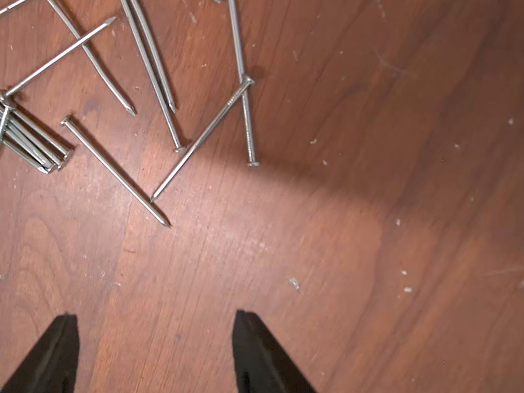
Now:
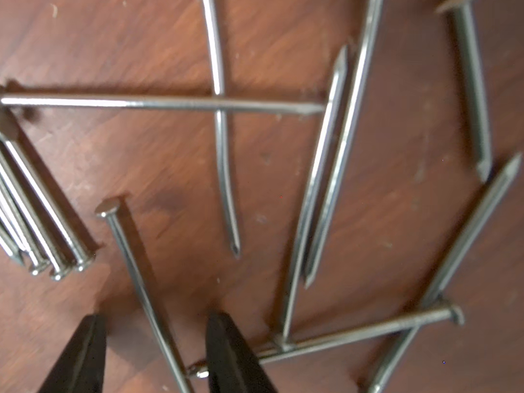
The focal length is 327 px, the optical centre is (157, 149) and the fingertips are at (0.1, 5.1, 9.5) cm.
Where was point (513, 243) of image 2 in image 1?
[269, 24]
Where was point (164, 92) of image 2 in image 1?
[63, 53]
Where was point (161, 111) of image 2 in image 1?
[66, 62]
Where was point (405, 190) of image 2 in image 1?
[192, 31]
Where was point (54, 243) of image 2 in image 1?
[53, 153]
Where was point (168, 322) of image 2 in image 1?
[126, 173]
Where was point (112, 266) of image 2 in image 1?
[86, 155]
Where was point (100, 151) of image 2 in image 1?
[53, 98]
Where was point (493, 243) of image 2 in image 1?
[258, 31]
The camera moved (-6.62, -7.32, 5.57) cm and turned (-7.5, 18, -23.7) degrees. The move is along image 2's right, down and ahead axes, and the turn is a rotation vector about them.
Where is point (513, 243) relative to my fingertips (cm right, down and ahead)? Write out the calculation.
In image 1: (269, 24)
Lens distortion: small
Corrected for the turn = (269, 24) rotated by (7.5, -18, 23.7) degrees = (215, 20)
Disparity in x = 215 − 513 = -298 px
Pixels from centre = 215 − 157 = 58 px
Depth = (focal length × move right − pixels from centre × move ahead) ÷ disparity = (327 × (-6.62) − 58 × 5.57) ÷ (-298) = (-2164.74 − 323.06) ÷ (-298) = -2487.8 ÷ (-298) = 8.3 cm
Right of the camera = (x − centre x) × depth ÷ focal length = (513 − 157) × 8.3 ÷ 327 = 9.0 cm
Down from the camera = (y − centre y) × depth ÷ focal length = (243 − 149) × 8.3 ÷ 327 = 2.4 cm
From the fingertips = (right, down, depth) − fingertips = (9.0, 2.4, 8.3) − (0.1, 5.1, 9.5) = (8.9, -2.7, -1.2) cm
If I closed now, would that point be between the fingertips? no
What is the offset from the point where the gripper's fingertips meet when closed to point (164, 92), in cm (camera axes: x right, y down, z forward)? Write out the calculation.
In image 1: (63, 53)
Lens distortion: small
Corrected for the turn = (63, 53) rotated by (7.5, -18, 23.7) degrees = (-1, -72)
Disparity in x = -1 − 164 = -165 px
Pixels from centre = -1 − 157 = -158 px
Depth = (focal length × move right − pixels from centre × move ahead) ÷ disparity = (327 × (-6.62) − (-158) × 5.57) ÷ (-165) = (-2164.74 − (-880.06)) ÷ (-165) = -1284.68 ÷ (-165) = 7.8 cm
Right of the camera ≈ 0.2 cm
Down from the camera ≈ -1.2 cm
From the fingertips = (right, down, depth) − fingertips = (0.2, -1.2, 7.8) − (0.1, 5.1, 9.5) = (0.1, -6.3, -1.7) cm
If I closed now, would that point be between the fingertips? no
